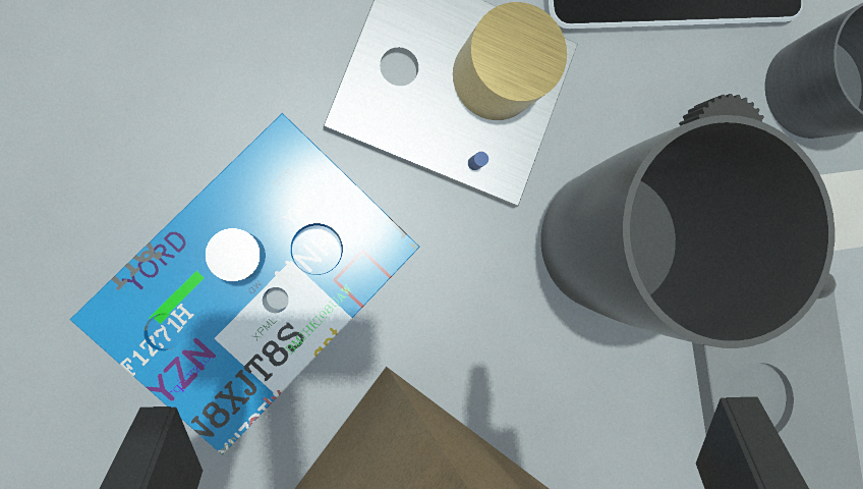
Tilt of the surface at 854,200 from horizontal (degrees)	36 degrees
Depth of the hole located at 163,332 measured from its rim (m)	0.007m
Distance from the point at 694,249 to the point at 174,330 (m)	0.246m
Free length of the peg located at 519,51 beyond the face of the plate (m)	0.039m
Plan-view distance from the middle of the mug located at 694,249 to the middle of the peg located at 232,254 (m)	0.179m
